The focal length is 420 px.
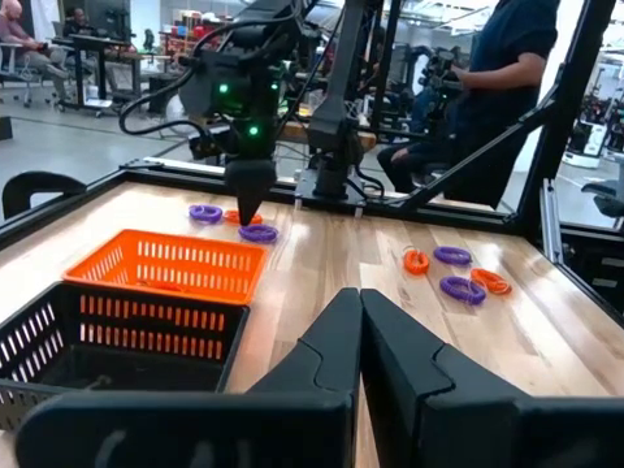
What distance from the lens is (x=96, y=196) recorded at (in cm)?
67.7

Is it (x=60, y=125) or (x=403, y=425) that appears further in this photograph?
(x=60, y=125)

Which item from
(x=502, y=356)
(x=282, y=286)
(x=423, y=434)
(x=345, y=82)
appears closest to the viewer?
(x=423, y=434)

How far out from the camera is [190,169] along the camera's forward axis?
2.684 ft

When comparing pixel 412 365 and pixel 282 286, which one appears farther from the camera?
pixel 282 286

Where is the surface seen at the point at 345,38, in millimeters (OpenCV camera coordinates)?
(53, -311, 669)

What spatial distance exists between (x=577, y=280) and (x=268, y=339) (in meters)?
0.47

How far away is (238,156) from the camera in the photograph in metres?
0.54

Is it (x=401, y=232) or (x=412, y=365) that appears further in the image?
(x=401, y=232)

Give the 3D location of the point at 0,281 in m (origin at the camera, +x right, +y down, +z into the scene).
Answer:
(-0.313, 0.048, 0.430)

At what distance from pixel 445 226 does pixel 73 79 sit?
3.95m

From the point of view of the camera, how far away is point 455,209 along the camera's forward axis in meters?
0.79

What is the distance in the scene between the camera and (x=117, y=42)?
11.565ft

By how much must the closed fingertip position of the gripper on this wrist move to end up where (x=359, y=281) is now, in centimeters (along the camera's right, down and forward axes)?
(4.5, 3.9, 41.4)

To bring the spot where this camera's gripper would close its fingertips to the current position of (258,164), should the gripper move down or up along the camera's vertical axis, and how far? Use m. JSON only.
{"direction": "up", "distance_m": 0.106}

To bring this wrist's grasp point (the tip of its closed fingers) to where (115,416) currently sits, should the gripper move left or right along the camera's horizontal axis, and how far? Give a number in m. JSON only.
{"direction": "left", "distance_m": 0.030}

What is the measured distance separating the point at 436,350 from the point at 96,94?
14.154 ft

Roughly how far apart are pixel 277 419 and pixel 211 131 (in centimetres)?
53.7

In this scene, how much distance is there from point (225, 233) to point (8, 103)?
4.23 meters

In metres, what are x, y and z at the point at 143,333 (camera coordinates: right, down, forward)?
(-0.139, 0.082, 0.351)

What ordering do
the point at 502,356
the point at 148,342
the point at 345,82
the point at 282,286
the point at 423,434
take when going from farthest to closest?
the point at 345,82 → the point at 282,286 → the point at 502,356 → the point at 148,342 → the point at 423,434

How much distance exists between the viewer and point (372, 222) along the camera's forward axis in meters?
0.73

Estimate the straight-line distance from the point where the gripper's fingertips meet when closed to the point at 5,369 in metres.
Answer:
0.29

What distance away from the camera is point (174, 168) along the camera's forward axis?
32.11 inches

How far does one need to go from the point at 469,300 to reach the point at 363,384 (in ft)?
1.50

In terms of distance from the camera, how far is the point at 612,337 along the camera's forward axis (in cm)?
47.1

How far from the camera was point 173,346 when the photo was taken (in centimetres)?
35.3
